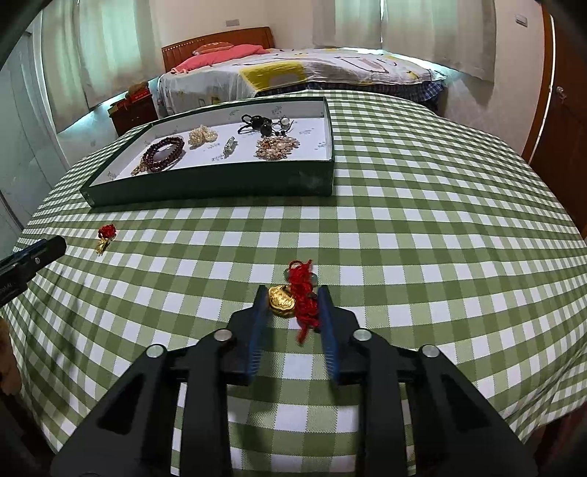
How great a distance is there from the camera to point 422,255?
5.58 inches

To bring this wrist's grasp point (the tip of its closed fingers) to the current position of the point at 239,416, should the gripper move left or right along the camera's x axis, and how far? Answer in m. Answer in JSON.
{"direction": "left", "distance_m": 0.028}

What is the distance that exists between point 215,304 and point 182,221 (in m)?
0.09

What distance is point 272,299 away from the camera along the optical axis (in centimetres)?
12.5

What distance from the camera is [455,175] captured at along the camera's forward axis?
0.680 feet

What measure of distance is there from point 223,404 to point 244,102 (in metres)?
0.37

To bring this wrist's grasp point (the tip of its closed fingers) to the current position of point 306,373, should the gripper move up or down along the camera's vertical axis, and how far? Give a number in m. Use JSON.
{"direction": "down", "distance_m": 0.033}

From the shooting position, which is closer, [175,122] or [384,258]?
[384,258]

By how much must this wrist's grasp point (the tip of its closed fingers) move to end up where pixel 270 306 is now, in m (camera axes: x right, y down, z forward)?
(-0.014, 0.004, -0.004)

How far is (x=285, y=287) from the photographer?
0.13 meters

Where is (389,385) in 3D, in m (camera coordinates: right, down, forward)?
(0.028, 0.043, 0.051)

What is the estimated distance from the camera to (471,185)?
19.5 centimetres

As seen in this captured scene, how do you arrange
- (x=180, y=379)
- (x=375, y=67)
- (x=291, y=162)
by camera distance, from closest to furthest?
(x=180, y=379) → (x=291, y=162) → (x=375, y=67)

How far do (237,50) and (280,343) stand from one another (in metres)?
2.44

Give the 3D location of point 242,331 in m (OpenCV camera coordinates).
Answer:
(-0.020, 0.037, 0.080)

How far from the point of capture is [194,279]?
14.3cm

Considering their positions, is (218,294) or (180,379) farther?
(218,294)

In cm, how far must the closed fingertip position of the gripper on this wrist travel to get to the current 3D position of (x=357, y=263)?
4.7

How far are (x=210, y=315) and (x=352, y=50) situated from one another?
6.835 ft

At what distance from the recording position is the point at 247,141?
0.28m

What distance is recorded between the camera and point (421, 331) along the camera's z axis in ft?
0.35

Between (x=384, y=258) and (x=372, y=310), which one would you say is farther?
(x=384, y=258)

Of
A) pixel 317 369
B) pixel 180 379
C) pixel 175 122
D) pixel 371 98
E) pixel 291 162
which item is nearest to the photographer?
pixel 180 379

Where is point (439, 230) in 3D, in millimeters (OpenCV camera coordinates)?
(118, -5, 156)

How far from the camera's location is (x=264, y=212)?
7.15 inches

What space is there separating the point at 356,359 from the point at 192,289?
0.11 m

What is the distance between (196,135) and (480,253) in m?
0.36
